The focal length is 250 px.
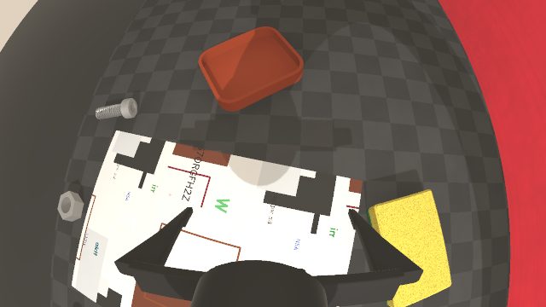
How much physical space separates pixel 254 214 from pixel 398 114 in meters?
0.194

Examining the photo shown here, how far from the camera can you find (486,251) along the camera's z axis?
19.1cm

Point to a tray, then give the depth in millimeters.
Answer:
(250, 67), 287 millimeters

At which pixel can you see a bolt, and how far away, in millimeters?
(121, 109), 255 millimeters

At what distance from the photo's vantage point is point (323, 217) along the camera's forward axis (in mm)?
223

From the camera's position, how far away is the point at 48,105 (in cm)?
129.5

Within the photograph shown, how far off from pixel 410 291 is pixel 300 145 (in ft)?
0.582

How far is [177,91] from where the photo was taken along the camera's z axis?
0.935 feet

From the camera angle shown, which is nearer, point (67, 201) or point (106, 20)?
point (67, 201)

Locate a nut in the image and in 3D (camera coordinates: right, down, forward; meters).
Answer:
(66,205), at (-0.261, 0.065, 0.230)

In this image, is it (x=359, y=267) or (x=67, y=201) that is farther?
(x=67, y=201)

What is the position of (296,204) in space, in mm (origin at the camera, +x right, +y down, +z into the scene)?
(22, 48, 229)

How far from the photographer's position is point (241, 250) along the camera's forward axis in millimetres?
216

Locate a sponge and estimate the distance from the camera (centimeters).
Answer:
(415, 240), 18.4 centimeters

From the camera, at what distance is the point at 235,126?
0.262m

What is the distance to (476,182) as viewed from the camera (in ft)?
0.726

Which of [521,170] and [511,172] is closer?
[521,170]

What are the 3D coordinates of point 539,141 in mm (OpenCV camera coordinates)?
(441, -20, 236)

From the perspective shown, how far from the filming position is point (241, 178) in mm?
241

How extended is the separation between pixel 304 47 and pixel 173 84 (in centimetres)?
17.6

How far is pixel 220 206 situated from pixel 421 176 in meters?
0.211
